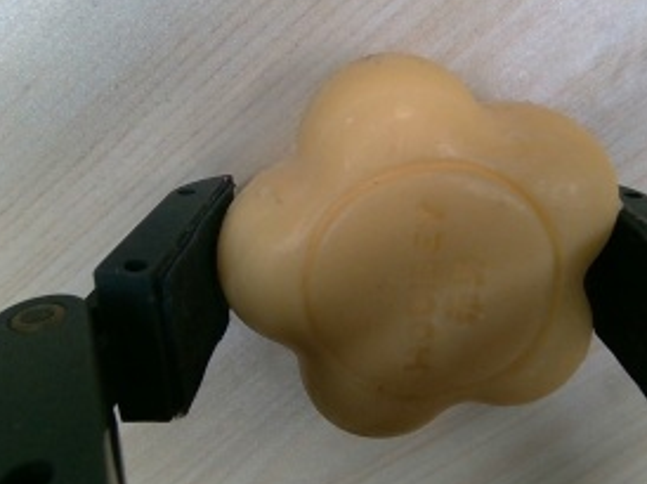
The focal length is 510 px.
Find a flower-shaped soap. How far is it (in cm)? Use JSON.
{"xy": [412, 242], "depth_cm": 7.3}
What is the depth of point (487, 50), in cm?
10.1
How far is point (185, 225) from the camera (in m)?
0.078
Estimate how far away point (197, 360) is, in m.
0.078
